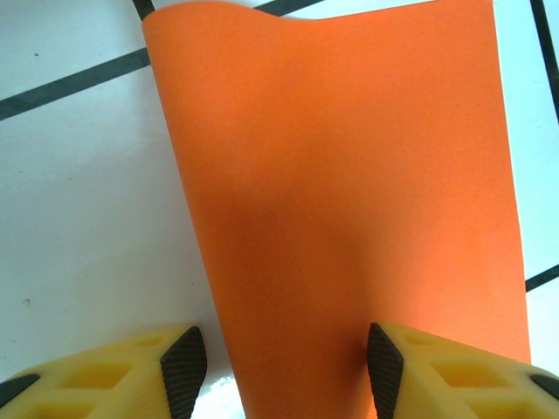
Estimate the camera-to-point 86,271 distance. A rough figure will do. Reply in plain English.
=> Close to 3 inches.
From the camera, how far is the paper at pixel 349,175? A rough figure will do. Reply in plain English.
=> I'd estimate 3 inches.
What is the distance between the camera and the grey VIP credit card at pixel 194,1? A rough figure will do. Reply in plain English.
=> There isn't a grey VIP credit card in this view.
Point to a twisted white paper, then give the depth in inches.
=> I'd need a view that shows the twisted white paper, and this one doesn't.
